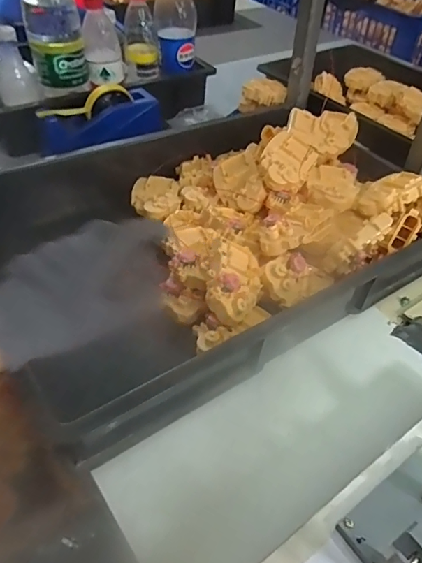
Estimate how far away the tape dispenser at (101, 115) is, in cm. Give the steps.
Endpoints: (39, 130), (159, 102)
True span ≈ 20.6 cm
Span in the image = √((159 - 39)² + (130 - 102)²) = 123 px
Focal length ≈ 460 px
Distance = focal length × true span / span in the image = 460 × 20.6 / 123 = 77.0 cm
